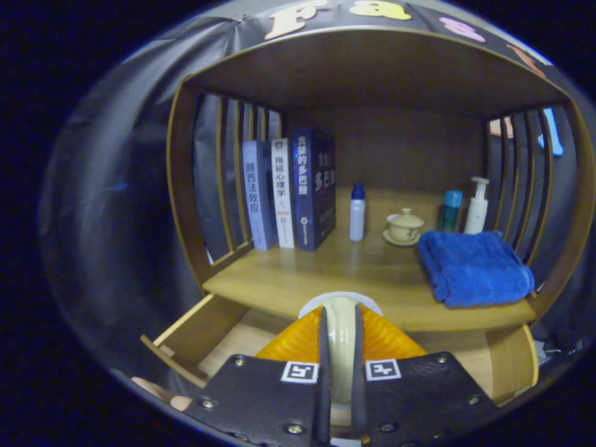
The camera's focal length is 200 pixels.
> Camera distance of the spot at x=295, y=351, in mm? A rough figure will do. Format: JSON
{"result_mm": 78}
> depth check: the spot at x=392, y=344 vs the spot at x=469, y=154, which is farther
Format: JSON
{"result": "spot at x=469, y=154"}
> I want to know how far the spot at x=392, y=344 is from the spot at x=469, y=154. Use mm. A rough figure will do. Format: JSON
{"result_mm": 553}
> Compare the spot at x=250, y=119 with the spot at x=256, y=288: which one is closer to the camera? Format: JSON
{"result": "spot at x=256, y=288"}
> How far apart are the spot at x=295, y=351 and the spot at x=250, y=119 in real space, point to point, in mm? A rough figure will do. Format: JSON
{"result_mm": 465}
